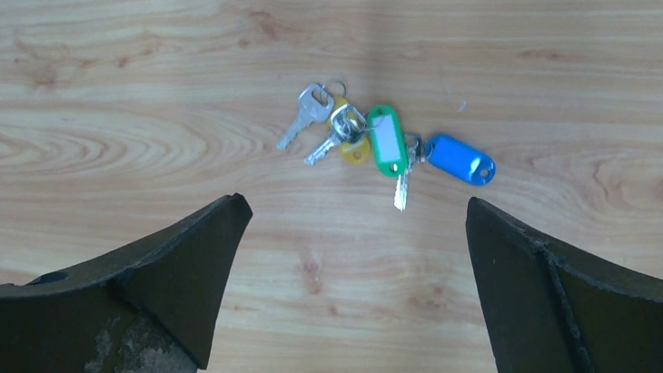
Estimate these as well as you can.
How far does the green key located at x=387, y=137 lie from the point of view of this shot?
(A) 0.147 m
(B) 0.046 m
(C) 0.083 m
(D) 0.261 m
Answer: D
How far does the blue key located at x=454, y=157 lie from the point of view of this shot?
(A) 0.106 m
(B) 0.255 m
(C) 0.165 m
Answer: B
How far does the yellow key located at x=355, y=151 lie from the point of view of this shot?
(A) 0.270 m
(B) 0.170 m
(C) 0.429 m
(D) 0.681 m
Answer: A
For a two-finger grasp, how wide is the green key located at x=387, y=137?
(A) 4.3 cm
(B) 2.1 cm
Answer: B
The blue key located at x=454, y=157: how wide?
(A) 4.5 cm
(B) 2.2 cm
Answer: B
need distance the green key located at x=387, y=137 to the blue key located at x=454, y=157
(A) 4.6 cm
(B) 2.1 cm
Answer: A
